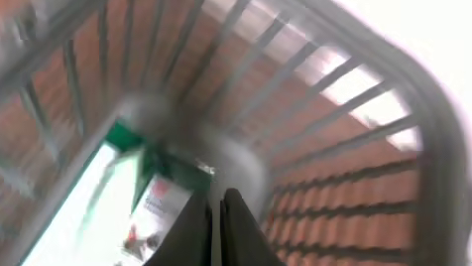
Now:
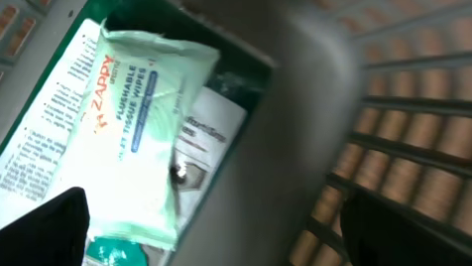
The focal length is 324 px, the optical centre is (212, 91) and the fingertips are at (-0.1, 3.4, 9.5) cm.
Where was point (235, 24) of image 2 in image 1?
[190, 149]
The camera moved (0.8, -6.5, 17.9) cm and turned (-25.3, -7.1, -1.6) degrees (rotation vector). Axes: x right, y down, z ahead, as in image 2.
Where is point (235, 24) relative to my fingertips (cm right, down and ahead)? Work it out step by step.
In image 1: (190, 149)
Lens distortion: small
With the camera's turn undone = (190, 149) rotated by (25.3, 7.1, 1.6) degrees = (231, 3)
Shift in y = 3 - 24 = -21 px
Pixels from centre = 3 - 91 = -88 px
Depth = (focal length * move down - pixels from centre * move ahead) / shift = (324 * (-6.5) - (-88) * 17.9) / (-21) = (-2106 - (-1575.2)) / (-21) = -530.8 / (-21) = 25.3 cm
Right of the camera = (x - centre x) * depth / focal length = (235 - 212) * 25.3 / 324 = 1.8 cm
Down from the camera = (y - centre y) * depth / focal length = (24 - 91) * 25.3 / 324 = -5.2 cm
From the fingertips = (right, down, depth) - fingertips = (1.8, -5.2, 25.3) - (-0.1, 3.4, 9.5) = (1.9, -8.6, 15.8) cm
Between the fingers? no
